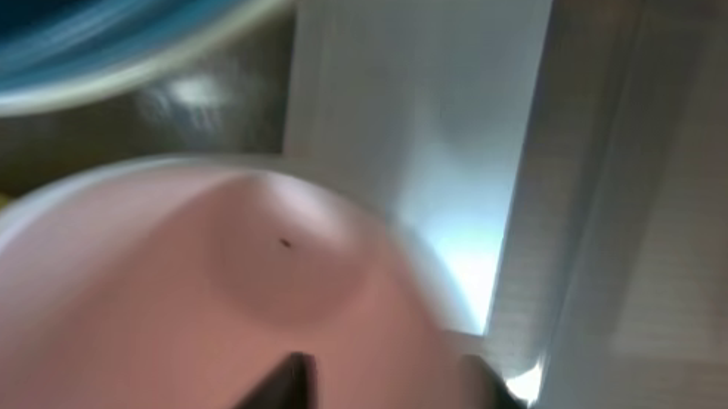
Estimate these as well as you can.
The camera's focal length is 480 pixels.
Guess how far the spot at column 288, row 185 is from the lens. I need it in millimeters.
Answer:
150 millimeters
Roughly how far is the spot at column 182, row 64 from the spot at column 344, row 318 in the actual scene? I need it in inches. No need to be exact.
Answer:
4 inches
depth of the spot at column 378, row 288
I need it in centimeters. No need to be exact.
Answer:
16 centimeters
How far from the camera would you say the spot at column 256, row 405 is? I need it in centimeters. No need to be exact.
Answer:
7 centimeters
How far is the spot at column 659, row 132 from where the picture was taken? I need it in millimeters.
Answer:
146 millimeters
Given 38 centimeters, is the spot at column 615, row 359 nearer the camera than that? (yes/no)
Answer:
yes
